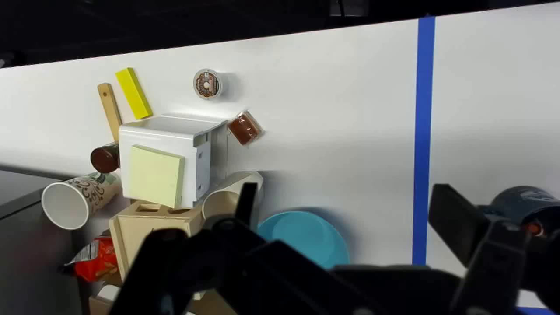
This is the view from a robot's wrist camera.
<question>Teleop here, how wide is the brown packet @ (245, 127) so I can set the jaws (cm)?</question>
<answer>Maybe 4.9 centimetres.</answer>
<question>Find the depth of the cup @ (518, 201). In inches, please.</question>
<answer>Around 18.6 inches.</answer>
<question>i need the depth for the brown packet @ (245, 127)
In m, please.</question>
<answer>Approximately 0.565 metres.</answer>
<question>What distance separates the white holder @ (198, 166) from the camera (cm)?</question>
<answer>I'd say 47.4 centimetres.</answer>
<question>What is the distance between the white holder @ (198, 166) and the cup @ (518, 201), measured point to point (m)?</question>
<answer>Straight line: 0.472 metres.</answer>
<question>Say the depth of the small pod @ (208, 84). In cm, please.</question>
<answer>52.2 centimetres from the camera.</answer>
